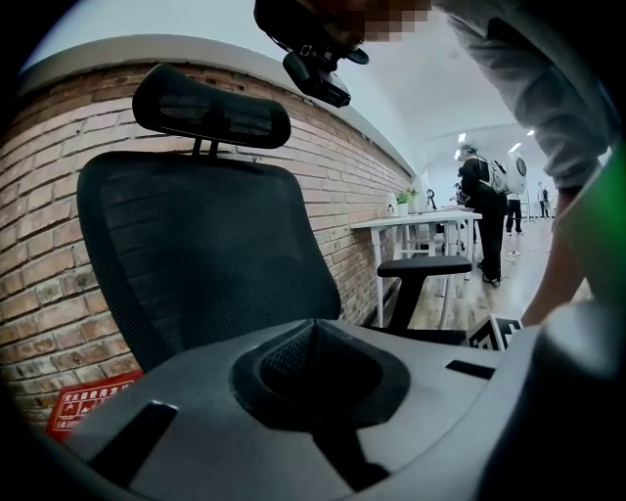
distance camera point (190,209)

243 millimeters.

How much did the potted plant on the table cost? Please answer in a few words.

The photo cannot show that.

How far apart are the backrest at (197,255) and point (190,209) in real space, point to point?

97 millimeters.

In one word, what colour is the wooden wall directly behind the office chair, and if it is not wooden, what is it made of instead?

Brick

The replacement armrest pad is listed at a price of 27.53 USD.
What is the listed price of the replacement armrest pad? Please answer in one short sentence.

The listed price of the replacement armrest pad is 27.53 USD.

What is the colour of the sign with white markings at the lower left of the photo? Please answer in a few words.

It is red.

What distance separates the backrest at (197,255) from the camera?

236 millimeters.

